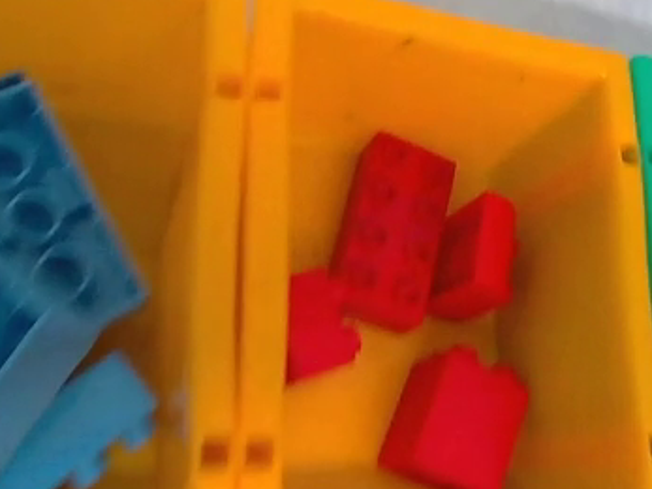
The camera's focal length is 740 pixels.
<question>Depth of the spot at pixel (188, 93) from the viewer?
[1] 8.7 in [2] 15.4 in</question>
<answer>[1]</answer>
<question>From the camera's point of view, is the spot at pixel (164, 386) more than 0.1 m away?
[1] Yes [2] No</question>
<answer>[1]</answer>
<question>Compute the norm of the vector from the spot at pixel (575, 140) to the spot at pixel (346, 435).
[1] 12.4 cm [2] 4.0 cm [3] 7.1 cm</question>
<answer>[1]</answer>
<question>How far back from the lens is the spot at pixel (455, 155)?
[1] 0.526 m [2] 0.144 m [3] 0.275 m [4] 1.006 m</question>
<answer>[3]</answer>
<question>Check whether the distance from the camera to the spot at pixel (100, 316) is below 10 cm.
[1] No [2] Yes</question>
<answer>[1]</answer>
